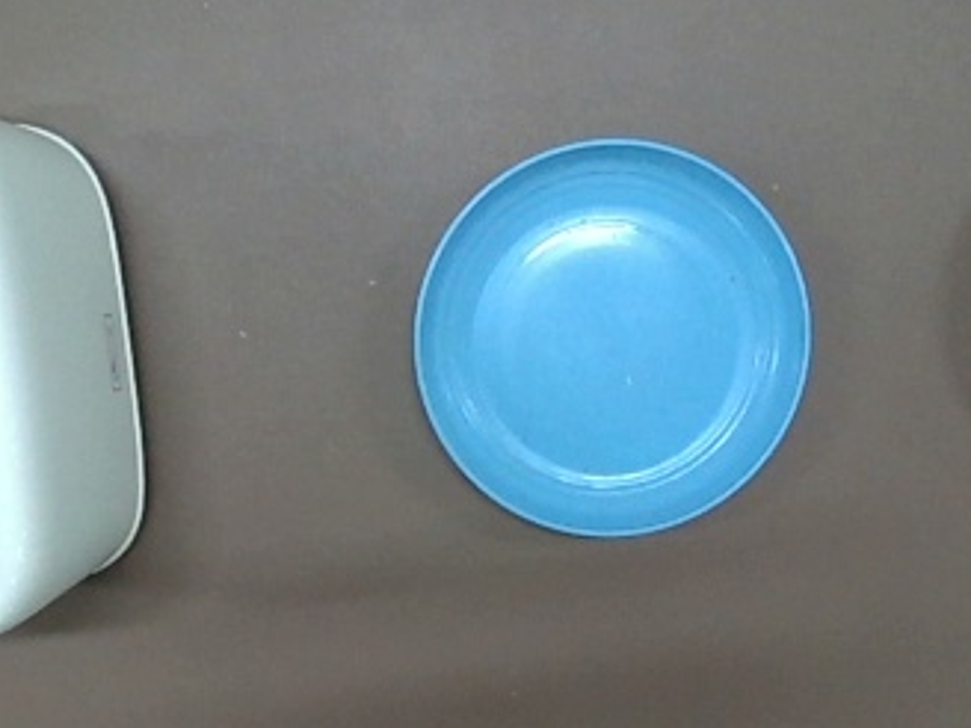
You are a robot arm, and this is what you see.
Query: how wide is the blue plate seen at (614, 300), more than 100 millimeters?
Result: Yes
Query: Tell me how far into the scene the blue plate seen at (614, 300) sits, measured from the camera. (Unit: millimeters) Tell me briefly.
Result: In this image, the depth of the blue plate seen at (614, 300) is roughly 592 millimeters.
